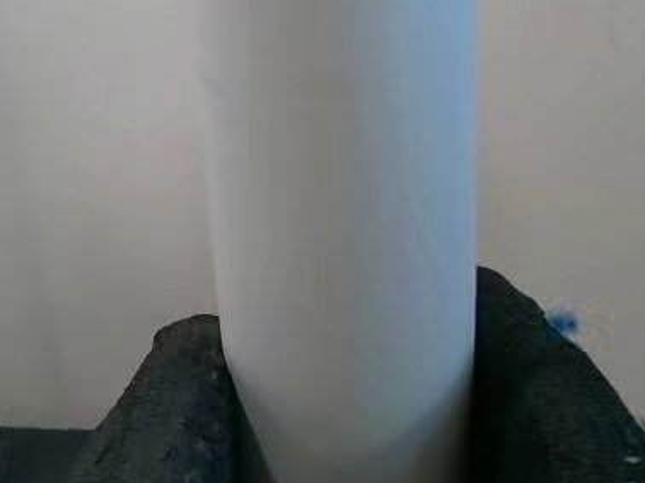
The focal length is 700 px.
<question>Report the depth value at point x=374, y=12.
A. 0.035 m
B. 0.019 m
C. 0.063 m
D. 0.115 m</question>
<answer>C</answer>
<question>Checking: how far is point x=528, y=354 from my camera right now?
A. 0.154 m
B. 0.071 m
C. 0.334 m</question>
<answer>B</answer>
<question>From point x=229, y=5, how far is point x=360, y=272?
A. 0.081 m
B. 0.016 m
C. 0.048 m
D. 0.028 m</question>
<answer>D</answer>
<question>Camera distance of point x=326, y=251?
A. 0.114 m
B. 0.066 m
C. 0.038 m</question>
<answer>B</answer>
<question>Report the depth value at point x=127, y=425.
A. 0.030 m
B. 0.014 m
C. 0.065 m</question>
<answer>C</answer>
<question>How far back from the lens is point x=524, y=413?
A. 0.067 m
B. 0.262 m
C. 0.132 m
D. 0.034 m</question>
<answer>A</answer>
